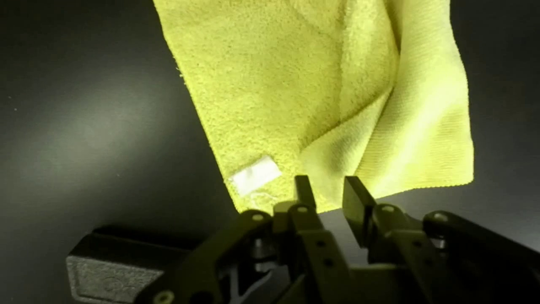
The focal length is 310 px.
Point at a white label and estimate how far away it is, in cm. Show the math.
Position in the image: (255, 175)
Opposite edges: (236, 187), (275, 163)
Size in pixels = sqrt((275 - 236)^2 + (187 - 163)^2) = 46 px
Physical size ≈ 3.4 cm
Distance = focal length * physical size / size in pixels = 310 * 3.4 / 46 = 22.9 cm
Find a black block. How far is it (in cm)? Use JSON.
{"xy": [114, 274], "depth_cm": 25.9}
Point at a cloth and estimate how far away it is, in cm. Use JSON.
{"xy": [252, 97], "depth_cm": 20.6}
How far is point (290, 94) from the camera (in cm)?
20.4
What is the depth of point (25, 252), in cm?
30.4
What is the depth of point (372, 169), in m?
0.200
